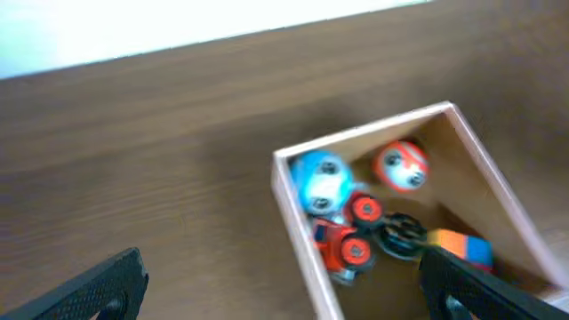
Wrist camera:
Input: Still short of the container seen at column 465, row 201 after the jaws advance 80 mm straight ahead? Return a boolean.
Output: True
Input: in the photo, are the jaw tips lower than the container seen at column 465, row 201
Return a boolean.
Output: True.
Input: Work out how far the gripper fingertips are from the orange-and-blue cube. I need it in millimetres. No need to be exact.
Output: Around 273 mm, I'd say.
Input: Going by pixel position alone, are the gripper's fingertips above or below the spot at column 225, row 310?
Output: In the photo, the gripper's fingertips are above the spot at column 225, row 310.
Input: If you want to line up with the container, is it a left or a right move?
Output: Right, that's it.
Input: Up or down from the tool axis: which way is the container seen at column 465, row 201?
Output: Move down.
